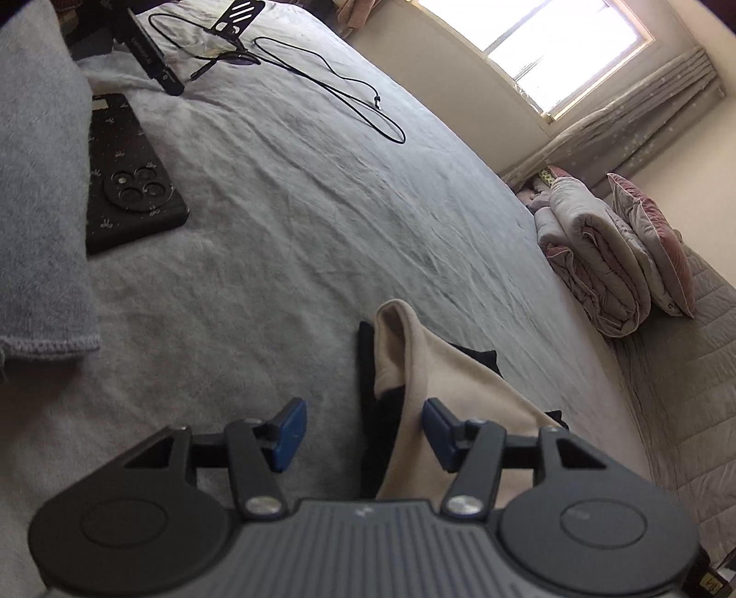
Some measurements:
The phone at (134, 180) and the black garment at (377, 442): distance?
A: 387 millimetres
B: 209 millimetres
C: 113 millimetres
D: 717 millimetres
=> B: 209 millimetres
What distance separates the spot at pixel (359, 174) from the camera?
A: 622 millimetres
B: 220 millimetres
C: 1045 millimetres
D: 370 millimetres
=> D: 370 millimetres
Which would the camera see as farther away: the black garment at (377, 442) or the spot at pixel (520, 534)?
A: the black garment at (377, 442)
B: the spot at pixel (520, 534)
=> A: the black garment at (377, 442)
